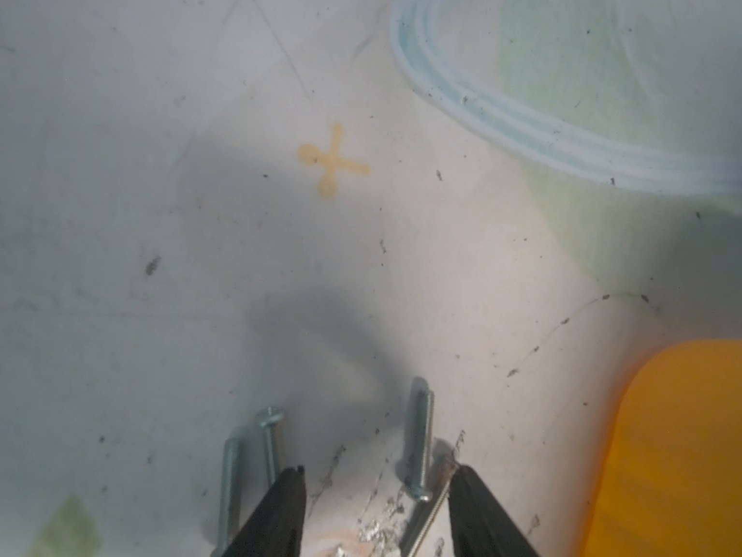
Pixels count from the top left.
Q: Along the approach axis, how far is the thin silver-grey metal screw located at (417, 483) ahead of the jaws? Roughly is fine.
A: 1 centimetre.
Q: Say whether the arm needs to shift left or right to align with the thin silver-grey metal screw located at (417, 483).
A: Right.
